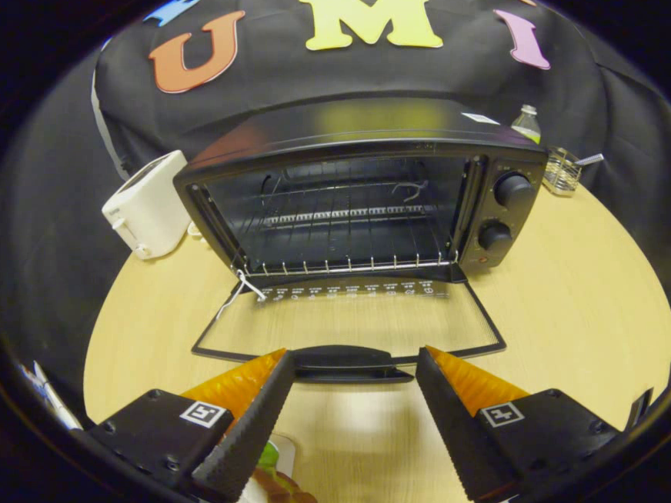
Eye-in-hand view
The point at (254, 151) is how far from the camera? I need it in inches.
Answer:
6.7in
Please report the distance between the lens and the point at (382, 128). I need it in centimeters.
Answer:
17.2cm
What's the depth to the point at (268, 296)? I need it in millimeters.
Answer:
299mm
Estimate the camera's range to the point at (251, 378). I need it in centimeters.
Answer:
10.6cm
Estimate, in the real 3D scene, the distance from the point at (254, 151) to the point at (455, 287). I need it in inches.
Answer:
10.4in
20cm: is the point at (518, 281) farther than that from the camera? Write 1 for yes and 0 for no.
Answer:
1
